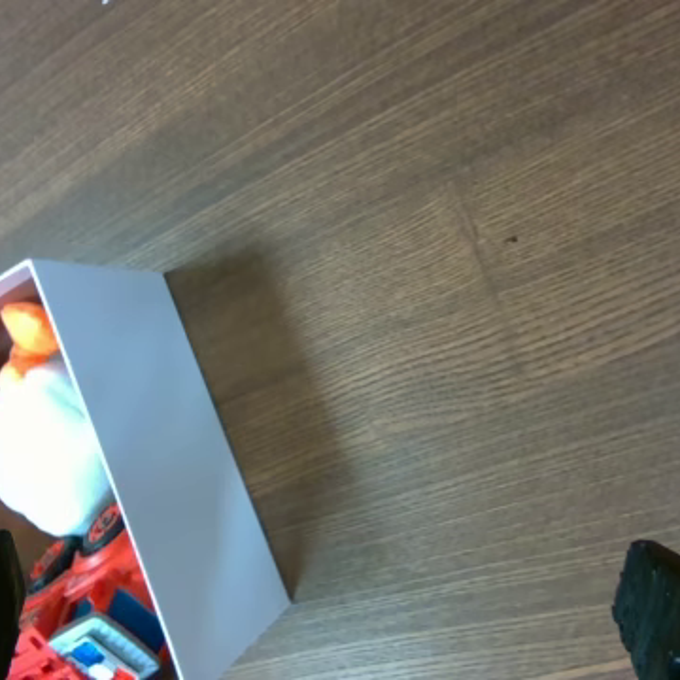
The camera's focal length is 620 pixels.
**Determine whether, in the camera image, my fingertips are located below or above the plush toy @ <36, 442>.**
below

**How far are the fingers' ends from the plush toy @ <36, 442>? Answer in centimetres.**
23.2

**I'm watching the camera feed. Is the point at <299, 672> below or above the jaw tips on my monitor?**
below

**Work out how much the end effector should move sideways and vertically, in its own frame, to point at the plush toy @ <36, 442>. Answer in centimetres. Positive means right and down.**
[-13.7, 9.1]

